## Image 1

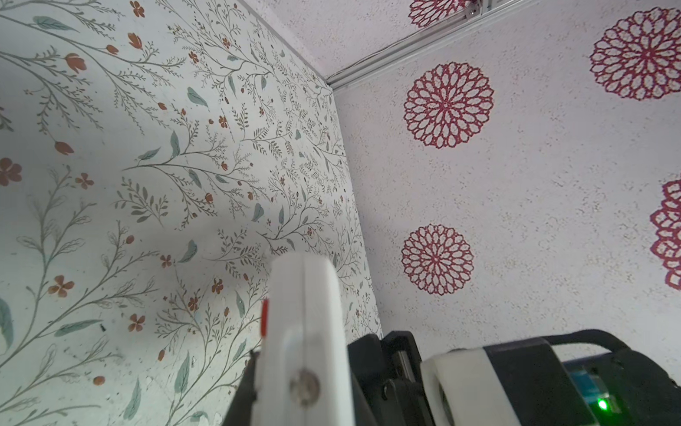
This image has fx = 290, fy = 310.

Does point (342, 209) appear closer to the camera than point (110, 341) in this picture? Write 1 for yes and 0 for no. 0
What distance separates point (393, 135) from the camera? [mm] 844 mm
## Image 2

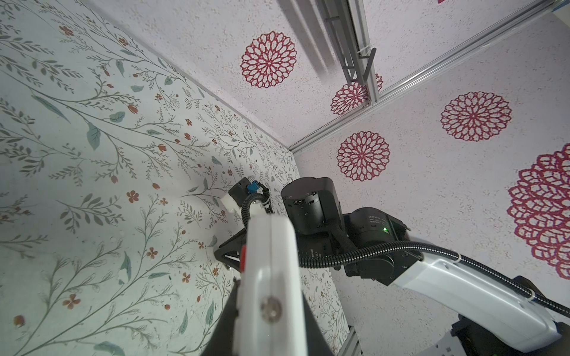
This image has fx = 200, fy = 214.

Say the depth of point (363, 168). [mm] 842 mm
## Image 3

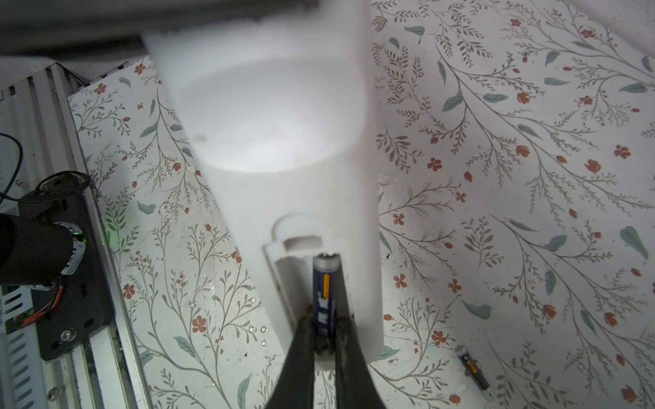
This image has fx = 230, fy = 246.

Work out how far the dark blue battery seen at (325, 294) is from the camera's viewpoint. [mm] 81 mm
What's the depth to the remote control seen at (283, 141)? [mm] 54 mm
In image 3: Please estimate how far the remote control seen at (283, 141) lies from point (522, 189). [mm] 313 mm
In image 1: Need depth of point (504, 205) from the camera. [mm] 752 mm
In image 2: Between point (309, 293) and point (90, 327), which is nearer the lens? point (90, 327)
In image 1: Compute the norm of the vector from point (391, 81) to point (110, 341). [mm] 836 mm
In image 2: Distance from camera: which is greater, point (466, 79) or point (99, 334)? point (466, 79)
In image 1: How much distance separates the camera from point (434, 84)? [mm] 800 mm
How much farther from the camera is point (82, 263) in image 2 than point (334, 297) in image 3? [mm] 132 mm
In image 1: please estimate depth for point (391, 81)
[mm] 840 mm
